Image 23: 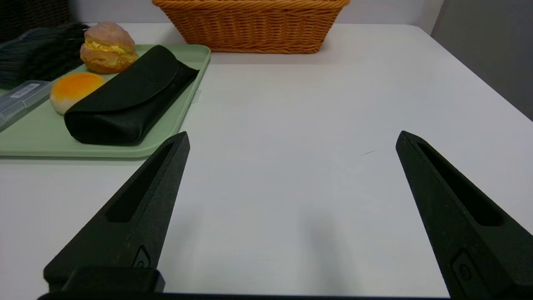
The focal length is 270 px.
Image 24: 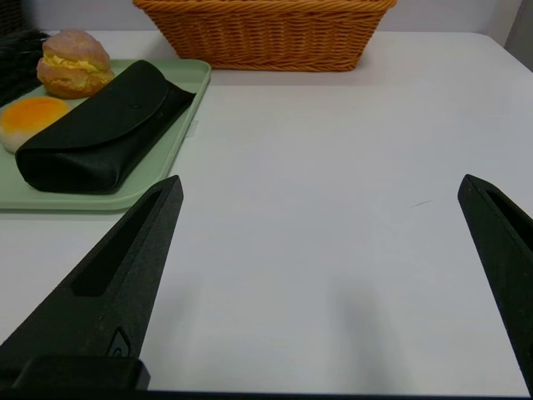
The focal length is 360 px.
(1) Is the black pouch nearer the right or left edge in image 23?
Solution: left
